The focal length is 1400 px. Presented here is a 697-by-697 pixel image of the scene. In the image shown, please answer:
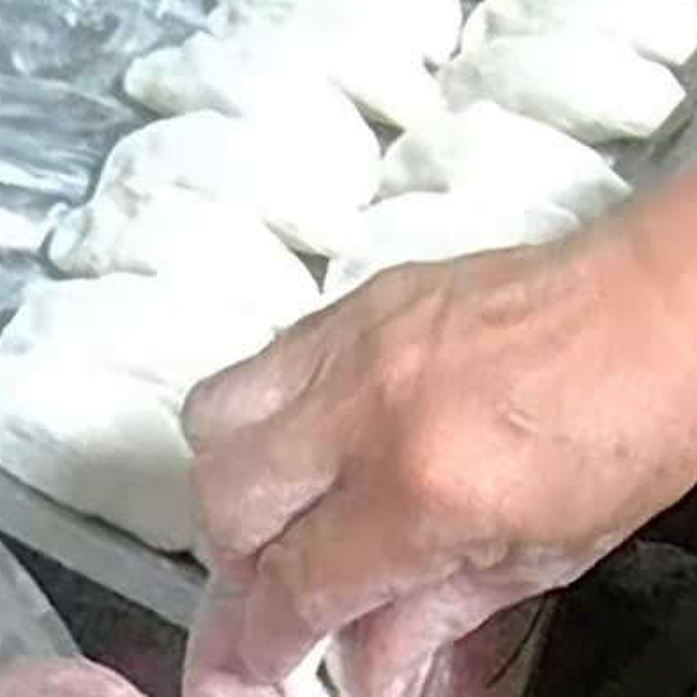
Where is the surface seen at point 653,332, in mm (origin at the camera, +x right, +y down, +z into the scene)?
(65, -3, 295)

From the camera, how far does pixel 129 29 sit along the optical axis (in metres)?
0.529

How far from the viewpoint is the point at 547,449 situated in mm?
281

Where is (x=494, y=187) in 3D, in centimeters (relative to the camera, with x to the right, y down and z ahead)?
(4.9, -5.4, 46.5)

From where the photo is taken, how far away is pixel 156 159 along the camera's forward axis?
1.579ft

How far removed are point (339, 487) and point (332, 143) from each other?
0.704ft

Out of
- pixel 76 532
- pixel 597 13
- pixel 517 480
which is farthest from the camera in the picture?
pixel 597 13

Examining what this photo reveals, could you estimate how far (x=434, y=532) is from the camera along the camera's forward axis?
0.280 metres

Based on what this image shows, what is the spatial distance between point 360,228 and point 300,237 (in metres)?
0.021

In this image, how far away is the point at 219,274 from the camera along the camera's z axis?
0.463 m

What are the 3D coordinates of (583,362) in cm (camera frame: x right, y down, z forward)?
(4.9, 0.3, 29.0)

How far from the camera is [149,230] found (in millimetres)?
468

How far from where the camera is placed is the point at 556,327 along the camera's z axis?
296 mm

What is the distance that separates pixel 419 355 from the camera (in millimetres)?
291

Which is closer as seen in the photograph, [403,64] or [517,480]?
[517,480]

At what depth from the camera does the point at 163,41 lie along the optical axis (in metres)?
0.527

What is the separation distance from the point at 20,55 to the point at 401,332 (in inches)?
11.33

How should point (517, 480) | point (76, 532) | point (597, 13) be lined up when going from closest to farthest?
point (517, 480) < point (76, 532) < point (597, 13)

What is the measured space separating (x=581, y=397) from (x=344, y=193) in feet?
0.684

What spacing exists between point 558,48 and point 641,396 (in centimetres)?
21.7

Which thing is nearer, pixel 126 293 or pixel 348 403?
pixel 348 403

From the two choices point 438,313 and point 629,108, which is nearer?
point 438,313

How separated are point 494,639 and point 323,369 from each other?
93 millimetres
